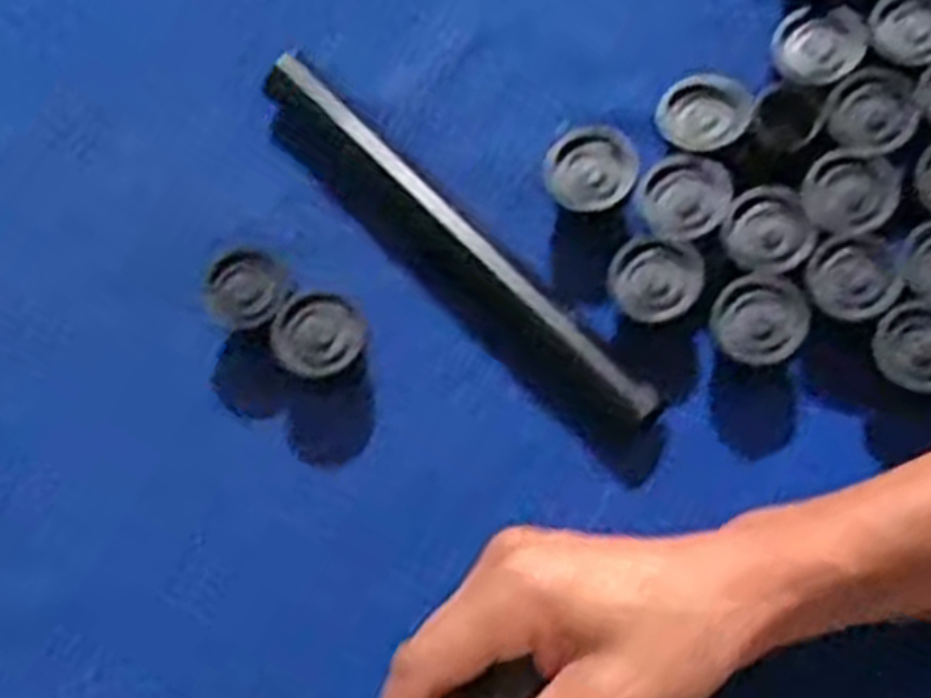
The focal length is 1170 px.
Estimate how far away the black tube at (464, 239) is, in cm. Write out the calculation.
Edges: (269, 71), (650, 426)
Actual size ≈ 21.7 cm
Size in pixels = √((650 - 269)² + (426 - 71)²) = 521 px
Distance from the camera = focal length × actual size / size in pixels = 1170 × 21.7 / 521 = 48.7 cm
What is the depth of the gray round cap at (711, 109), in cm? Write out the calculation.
Edges: (653, 112), (753, 112)
Actual size ≈ 4.1 cm
Size in pixels = 753 - 653 = 100 px
Distance from the camera = focal length × actual size / size in pixels = 1170 × 4.1 / 100 = 48.0 cm
